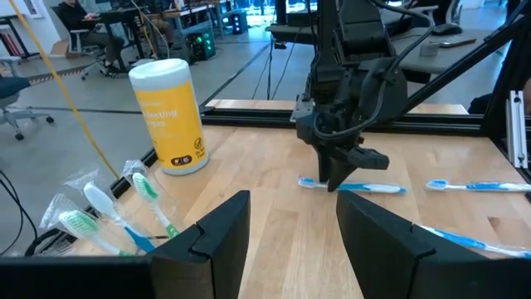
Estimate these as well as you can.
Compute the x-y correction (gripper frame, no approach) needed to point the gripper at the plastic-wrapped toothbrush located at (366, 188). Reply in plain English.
Move 6.4 inches right and 6.5 inches down.
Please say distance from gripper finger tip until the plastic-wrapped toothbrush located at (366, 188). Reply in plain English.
Roughly 15.8 inches.
